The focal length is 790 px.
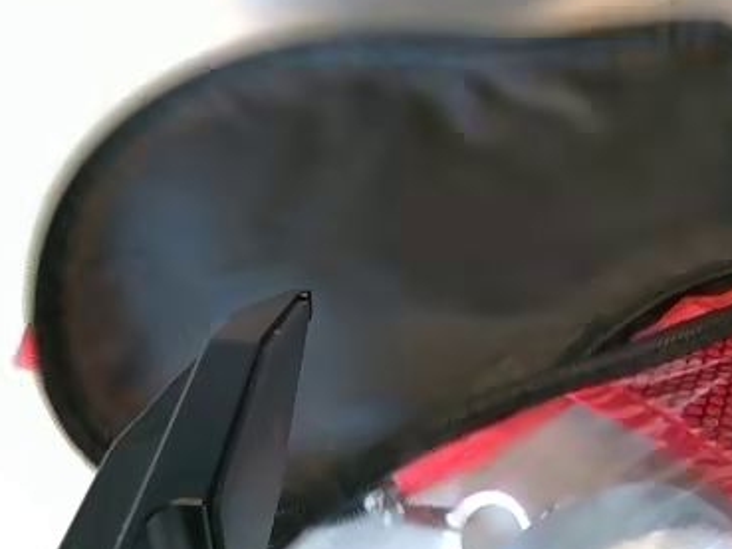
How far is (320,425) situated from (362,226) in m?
0.075

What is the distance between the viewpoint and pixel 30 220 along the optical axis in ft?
1.079

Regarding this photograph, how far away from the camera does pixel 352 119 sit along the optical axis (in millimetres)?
312

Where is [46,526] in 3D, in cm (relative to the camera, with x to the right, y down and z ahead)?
(-9.8, 7.8, 25.4)

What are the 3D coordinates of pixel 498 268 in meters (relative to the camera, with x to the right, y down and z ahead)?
(0.045, -0.002, 0.261)

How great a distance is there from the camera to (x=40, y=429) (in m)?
0.275

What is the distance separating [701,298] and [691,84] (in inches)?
3.58

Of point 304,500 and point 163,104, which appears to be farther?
point 163,104

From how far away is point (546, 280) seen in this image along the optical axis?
10.02 inches

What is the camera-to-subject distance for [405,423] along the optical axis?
0.242 metres

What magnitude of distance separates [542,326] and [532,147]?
0.239ft

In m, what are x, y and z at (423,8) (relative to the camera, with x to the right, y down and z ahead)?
(0.025, -0.112, 0.333)

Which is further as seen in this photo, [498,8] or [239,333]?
[498,8]

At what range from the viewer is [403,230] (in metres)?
0.279

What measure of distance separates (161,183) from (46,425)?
0.333 feet

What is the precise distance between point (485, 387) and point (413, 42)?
0.155 meters

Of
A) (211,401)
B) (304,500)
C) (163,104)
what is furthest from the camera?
(163,104)

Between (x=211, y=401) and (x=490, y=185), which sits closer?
(x=211, y=401)

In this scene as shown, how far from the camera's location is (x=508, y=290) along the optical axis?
25.6 centimetres

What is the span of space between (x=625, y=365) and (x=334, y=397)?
0.093 metres

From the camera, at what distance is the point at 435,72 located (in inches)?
12.26

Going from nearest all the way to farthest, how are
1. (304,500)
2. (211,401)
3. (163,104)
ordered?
1. (211,401)
2. (304,500)
3. (163,104)

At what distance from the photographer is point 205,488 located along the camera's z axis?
0.081 meters
